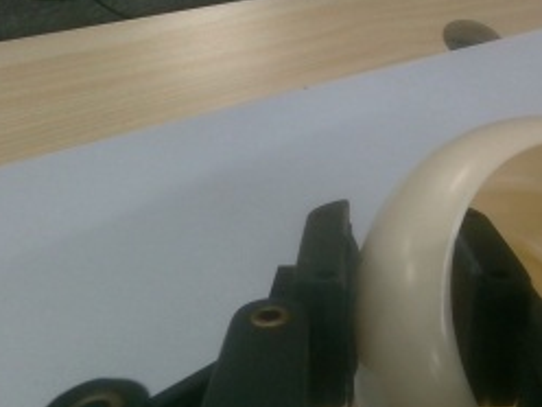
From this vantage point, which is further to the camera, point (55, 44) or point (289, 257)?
point (55, 44)

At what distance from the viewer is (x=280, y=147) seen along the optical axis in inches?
9.41

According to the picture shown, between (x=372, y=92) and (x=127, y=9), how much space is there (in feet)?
3.89

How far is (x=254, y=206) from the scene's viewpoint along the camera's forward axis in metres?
0.22

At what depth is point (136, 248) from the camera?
20.8cm

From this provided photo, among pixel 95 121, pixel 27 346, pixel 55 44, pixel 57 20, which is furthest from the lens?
pixel 57 20

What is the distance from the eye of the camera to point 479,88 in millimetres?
272

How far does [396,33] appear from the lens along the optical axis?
326 mm

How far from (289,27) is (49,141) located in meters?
0.16

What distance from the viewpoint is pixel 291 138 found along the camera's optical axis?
24.3 cm

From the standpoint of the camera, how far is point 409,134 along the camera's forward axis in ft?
0.82

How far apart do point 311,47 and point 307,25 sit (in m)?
0.02

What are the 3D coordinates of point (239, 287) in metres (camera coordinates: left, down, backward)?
(0.012, 0.035, -0.201)

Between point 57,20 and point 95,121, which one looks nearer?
point 95,121

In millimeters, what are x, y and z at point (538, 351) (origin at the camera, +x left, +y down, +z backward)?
(-34, 19, -56)

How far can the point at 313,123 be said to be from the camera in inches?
9.79

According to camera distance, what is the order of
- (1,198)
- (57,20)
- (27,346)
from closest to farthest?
1. (27,346)
2. (1,198)
3. (57,20)

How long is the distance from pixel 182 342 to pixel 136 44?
7.45 inches

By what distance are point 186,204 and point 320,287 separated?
0.503 ft

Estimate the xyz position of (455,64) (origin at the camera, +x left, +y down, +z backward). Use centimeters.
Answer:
(-11.4, -8.7, -28.2)

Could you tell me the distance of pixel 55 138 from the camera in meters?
0.26

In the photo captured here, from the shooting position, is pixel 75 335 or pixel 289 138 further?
pixel 289 138

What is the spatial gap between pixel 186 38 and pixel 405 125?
0.15m
